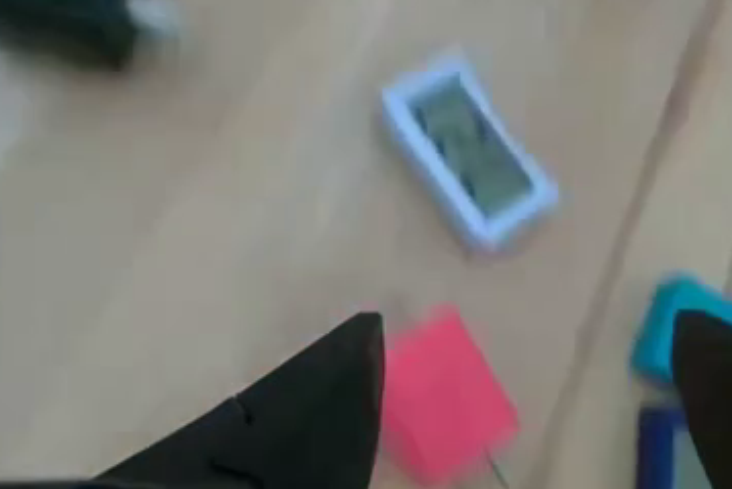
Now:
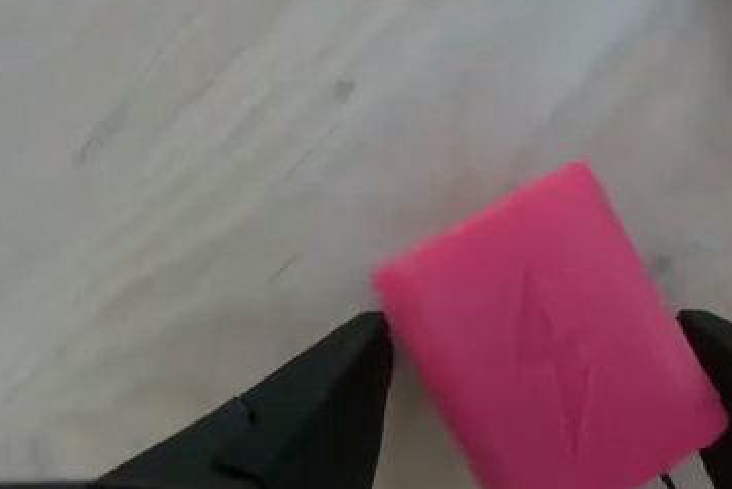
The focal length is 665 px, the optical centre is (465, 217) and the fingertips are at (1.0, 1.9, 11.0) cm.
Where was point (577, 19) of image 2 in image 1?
[318, 189]
